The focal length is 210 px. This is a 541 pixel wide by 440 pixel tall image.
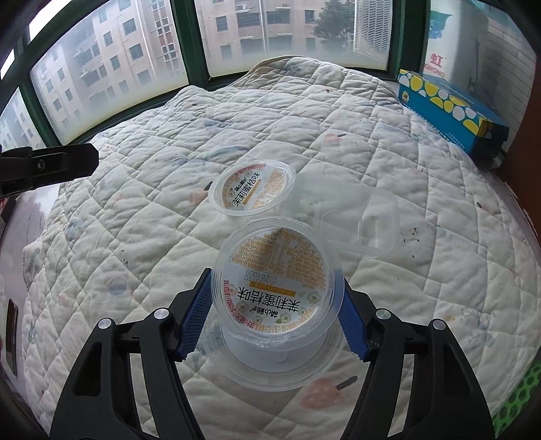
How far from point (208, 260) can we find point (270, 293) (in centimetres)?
7.9

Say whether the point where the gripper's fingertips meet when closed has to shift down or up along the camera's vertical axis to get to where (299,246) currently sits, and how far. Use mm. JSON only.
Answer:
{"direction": "up", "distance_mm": 22}

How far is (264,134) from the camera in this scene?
0.871 ft

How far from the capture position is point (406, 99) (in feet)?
1.035

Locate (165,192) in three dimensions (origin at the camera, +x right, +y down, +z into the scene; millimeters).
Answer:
(-123, -31, 218)

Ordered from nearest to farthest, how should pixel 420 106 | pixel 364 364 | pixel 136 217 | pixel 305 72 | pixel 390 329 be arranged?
pixel 390 329 < pixel 364 364 < pixel 136 217 < pixel 420 106 < pixel 305 72

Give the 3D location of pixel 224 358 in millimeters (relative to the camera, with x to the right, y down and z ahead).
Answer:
(-33, 94, 115)

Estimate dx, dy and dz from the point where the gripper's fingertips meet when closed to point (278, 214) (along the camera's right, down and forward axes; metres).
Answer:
(0.004, -0.040, 0.054)

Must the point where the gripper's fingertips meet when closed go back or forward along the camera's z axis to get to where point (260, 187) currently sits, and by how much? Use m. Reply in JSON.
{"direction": "forward", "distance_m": 0.042}

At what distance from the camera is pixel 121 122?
42.6 cm

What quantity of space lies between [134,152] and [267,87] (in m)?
0.304

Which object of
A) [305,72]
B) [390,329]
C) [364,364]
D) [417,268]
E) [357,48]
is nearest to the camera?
[390,329]

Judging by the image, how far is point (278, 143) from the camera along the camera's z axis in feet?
0.819

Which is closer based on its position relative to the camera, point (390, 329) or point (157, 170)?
point (390, 329)

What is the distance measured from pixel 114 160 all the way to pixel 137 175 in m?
0.113

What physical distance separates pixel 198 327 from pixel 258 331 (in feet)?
0.100

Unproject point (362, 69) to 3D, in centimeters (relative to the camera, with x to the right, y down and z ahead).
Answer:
(27.8, -45.7, 47.6)

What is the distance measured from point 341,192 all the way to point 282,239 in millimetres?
113

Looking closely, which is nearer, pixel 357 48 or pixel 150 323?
pixel 150 323

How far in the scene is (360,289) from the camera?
0.136 metres

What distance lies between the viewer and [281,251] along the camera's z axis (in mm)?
104

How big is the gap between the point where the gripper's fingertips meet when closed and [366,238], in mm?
85

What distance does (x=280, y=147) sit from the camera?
244 millimetres

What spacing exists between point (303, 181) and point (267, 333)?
0.490 ft

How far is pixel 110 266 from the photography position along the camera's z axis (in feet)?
0.535

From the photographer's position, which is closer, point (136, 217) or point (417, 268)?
point (417, 268)

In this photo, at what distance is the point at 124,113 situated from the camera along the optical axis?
44.0cm
